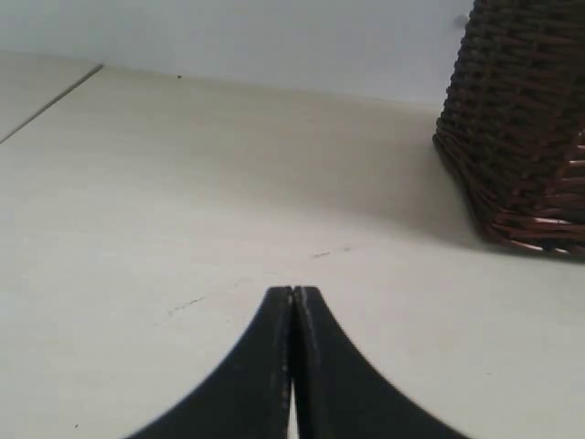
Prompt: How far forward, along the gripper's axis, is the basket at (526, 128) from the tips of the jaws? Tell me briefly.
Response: The approach depth from the fingertips to the basket at (526, 128) is about 0.252 m.

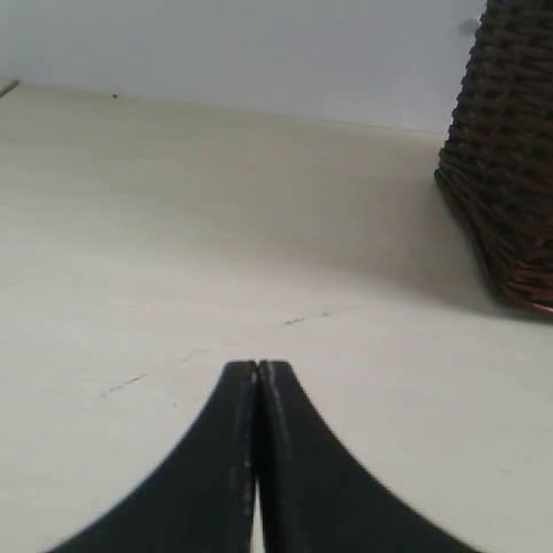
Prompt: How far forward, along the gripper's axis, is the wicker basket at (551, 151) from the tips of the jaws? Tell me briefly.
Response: The approach depth from the fingertips to the wicker basket at (551, 151) is about 0.273 m.

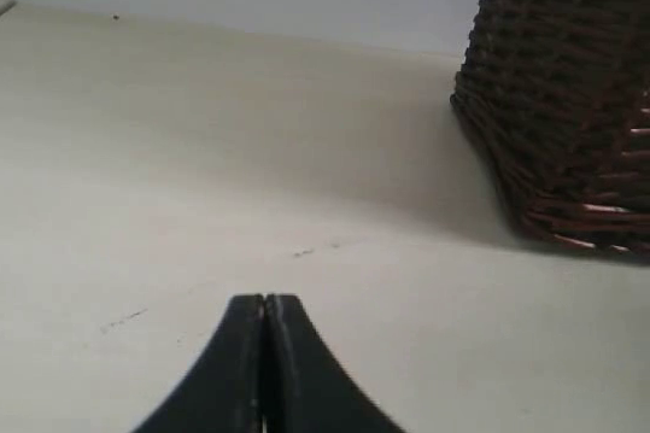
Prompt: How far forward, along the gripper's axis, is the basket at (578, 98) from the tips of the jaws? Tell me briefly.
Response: The approach depth from the fingertips to the basket at (578, 98) is about 0.263 m.

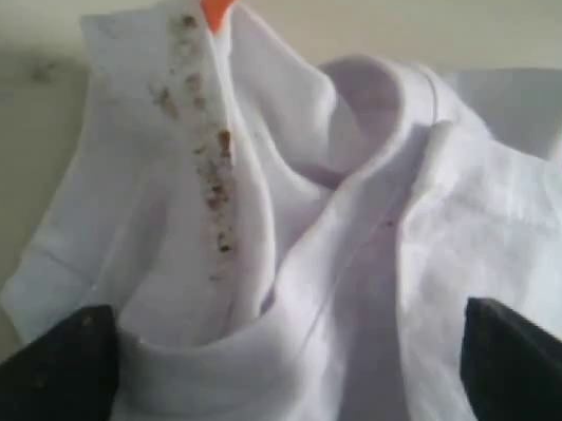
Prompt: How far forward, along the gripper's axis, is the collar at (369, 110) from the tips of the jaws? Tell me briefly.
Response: The approach depth from the fingertips to the collar at (369, 110) is about 0.048 m.

